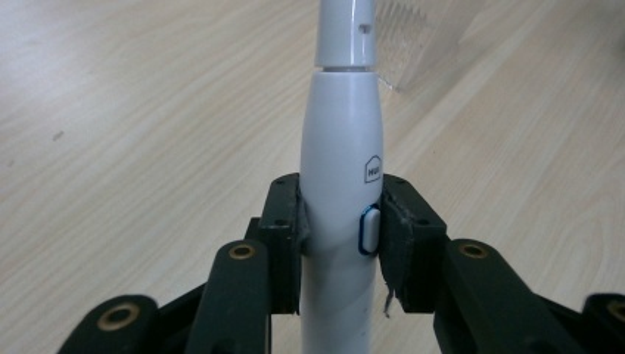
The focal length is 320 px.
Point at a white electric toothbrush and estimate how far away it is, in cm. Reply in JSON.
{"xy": [341, 139], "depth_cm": 7.6}
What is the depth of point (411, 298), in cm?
7.0
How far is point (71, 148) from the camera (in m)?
0.227
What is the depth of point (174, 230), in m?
0.208
